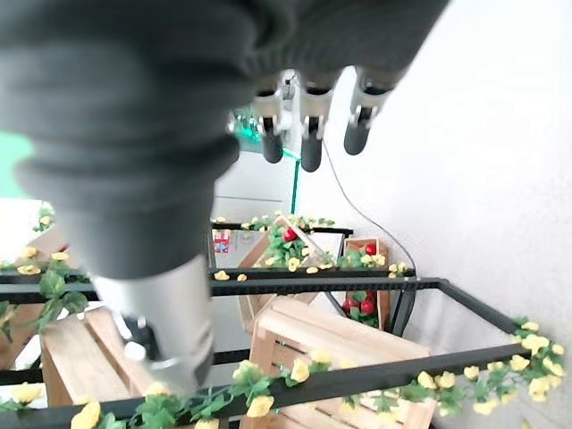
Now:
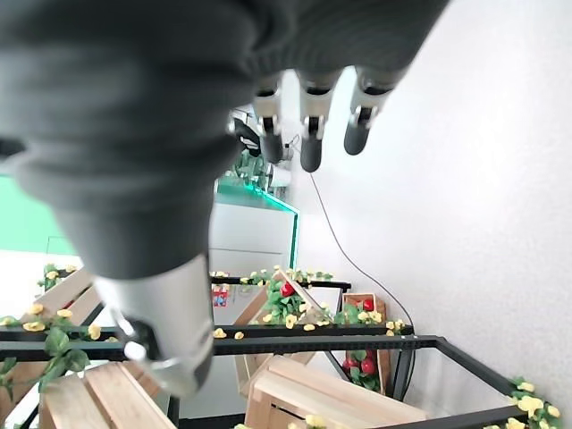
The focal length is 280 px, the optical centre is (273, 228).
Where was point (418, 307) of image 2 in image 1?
[422, 252]
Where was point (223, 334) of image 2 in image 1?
[226, 276]
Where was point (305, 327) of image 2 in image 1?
[308, 270]
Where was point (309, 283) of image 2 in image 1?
[311, 229]
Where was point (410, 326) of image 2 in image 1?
[413, 269]
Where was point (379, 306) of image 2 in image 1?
[382, 250]
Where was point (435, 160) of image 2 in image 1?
[456, 91]
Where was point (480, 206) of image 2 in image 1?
[502, 141]
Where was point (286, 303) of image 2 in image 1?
[288, 247]
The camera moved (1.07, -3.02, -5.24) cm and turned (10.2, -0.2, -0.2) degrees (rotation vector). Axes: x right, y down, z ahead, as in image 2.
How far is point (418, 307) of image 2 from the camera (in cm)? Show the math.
Match in image 1: (422, 252)
Lens distortion: small
Corrected for the turn = (422, 252) rotated by (-10.2, 0.2, 0.2) degrees = (428, 304)
Disparity in x = 428 − 418 = 10 px
Pixels from centre = 428 − 273 = 155 px
Depth = (focal length × move right − pixels from centre × move ahead) ÷ disparity = (280 × 1.07 − 155 × (-5.24)) ÷ 10 = (299.6 − (-812.2)) ÷ 10 = 1111.8 ÷ 10 = 111.2 cm
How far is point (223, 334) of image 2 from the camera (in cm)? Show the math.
Match in image 1: (226, 276)
Lens distortion: small
Corrected for the turn = (226, 276) rotated by (-10.2, 0.2, 0.2) degrees = (224, 329)
Disparity in y = 329 − 334 = -5 px, too small to triangulate
Estimated depth ≈ 88.2 cm
